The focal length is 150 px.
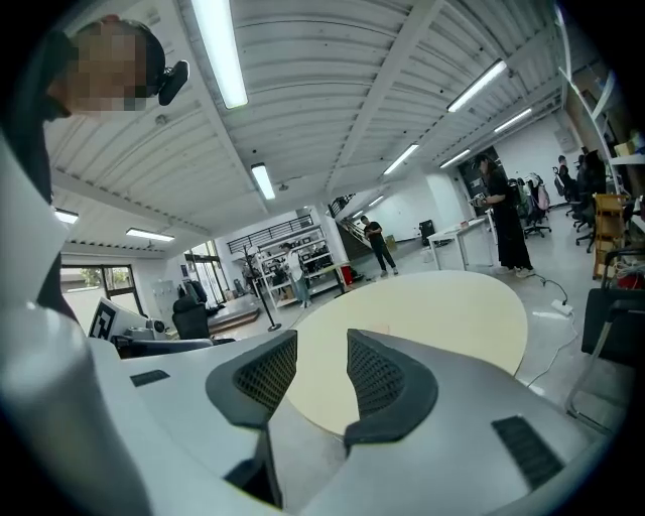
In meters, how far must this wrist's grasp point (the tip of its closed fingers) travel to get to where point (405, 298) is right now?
0.76

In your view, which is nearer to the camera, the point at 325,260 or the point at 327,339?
the point at 327,339

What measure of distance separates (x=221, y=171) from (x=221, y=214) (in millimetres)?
1623

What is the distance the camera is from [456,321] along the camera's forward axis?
0.38 metres

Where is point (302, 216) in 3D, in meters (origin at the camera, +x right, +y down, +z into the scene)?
(-0.557, -1.198, 4.744)

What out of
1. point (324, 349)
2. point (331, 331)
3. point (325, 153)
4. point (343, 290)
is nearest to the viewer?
point (324, 349)

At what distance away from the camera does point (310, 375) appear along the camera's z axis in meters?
0.41

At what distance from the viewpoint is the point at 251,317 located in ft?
12.15

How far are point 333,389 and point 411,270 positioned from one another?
3.59m

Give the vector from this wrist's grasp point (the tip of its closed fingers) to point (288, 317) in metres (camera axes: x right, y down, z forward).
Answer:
(-0.673, 1.333, 2.993)

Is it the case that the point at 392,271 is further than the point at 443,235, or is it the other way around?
the point at 392,271

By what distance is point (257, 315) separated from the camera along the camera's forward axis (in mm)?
3897

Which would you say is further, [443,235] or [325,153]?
[325,153]

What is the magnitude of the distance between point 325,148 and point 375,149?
1309 millimetres

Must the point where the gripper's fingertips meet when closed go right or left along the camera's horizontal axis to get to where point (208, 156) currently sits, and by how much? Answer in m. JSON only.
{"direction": "left", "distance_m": 1.581}

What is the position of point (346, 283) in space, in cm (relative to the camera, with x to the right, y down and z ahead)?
(69.9, 81.2, 403.8)

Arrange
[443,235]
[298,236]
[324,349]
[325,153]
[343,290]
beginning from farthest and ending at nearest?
[298,236], [343,290], [325,153], [443,235], [324,349]

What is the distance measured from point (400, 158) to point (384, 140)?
1.782 feet

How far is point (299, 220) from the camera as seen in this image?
4735 mm

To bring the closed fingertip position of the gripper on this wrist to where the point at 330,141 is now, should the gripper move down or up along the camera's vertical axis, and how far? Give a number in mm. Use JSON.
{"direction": "up", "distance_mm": 2088}

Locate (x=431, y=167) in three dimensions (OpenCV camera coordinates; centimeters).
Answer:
(375.1, -289.5, 404.0)

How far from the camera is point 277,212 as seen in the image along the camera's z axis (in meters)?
4.35

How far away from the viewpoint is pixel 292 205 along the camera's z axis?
440.2 centimetres

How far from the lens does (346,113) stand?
1793 mm

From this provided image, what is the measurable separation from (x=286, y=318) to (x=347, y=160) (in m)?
3.61

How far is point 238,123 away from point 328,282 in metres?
4.08

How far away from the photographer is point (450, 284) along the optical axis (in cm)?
60.7
